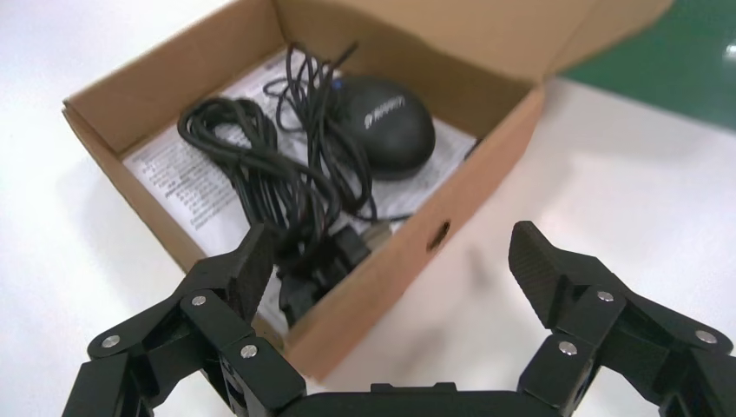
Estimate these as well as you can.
Operator: Is the point at x=589, y=77 more remote from the camera than the point at x=489, y=225?
(A) No
(B) Yes
Robot: B
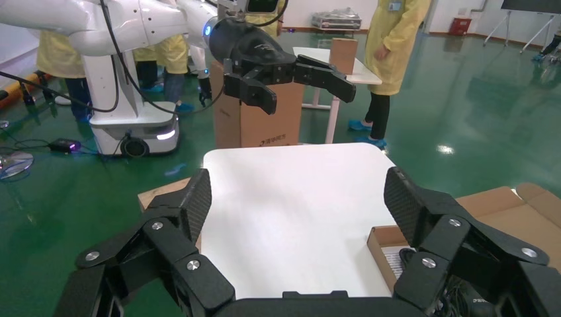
Operator: Is the point at x=447, y=181 more remote from the camera than the tall brown carton @ x=258, y=119?
(A) Yes
(B) No
Robot: A
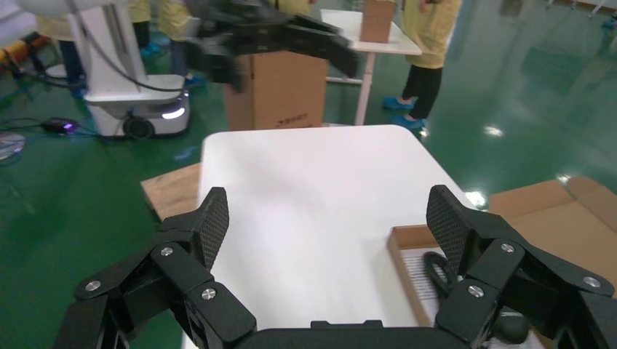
Operator: Is the point at x=52, y=60 more remote from the camera than the wooden board @ x=171, y=189?
(A) No
(B) Yes
Robot: B
